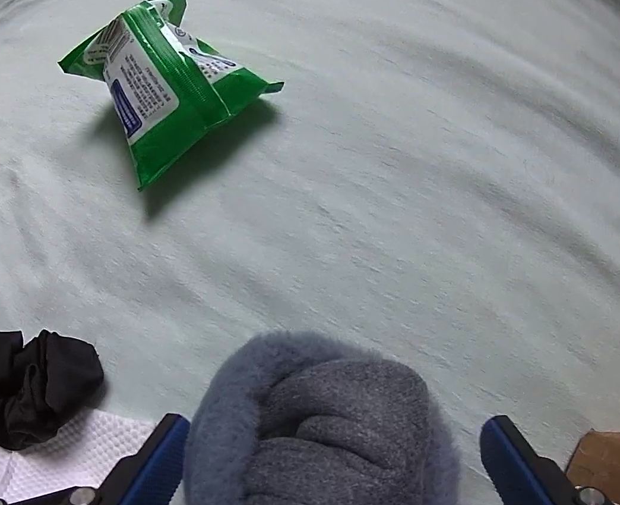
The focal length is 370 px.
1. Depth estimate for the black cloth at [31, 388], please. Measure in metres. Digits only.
0.11
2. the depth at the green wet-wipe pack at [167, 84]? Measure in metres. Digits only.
0.13
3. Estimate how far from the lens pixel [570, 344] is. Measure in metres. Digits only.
0.12
